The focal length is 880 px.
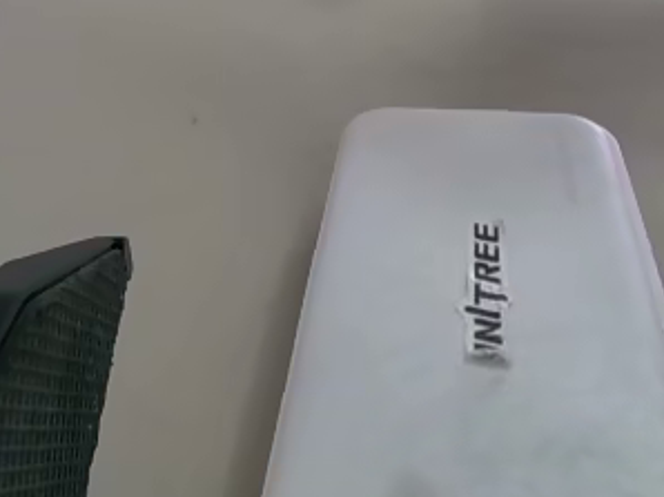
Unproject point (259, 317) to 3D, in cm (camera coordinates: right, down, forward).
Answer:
(-2.0, 1.9, 24.7)

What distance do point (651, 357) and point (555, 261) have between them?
0.036 meters

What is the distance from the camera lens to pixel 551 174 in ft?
0.776

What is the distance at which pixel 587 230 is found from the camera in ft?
0.709

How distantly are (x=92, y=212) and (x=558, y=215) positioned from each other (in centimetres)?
15.4

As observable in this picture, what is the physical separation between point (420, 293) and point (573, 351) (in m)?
0.037

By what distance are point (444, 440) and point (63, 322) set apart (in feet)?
0.323

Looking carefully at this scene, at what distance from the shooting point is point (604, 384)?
17.4 centimetres

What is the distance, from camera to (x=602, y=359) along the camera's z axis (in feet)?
0.587

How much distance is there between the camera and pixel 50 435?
0.259 ft

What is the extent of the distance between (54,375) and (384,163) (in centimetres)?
17.2

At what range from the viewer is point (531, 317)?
0.191 metres

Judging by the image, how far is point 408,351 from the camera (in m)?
0.184

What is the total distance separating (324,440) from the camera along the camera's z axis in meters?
0.166

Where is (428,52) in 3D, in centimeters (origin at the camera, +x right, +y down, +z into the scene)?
(4.2, -8.6, 38.0)

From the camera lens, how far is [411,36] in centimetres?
39.4

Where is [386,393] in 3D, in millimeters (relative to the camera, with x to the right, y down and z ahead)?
(11, 29, 175)
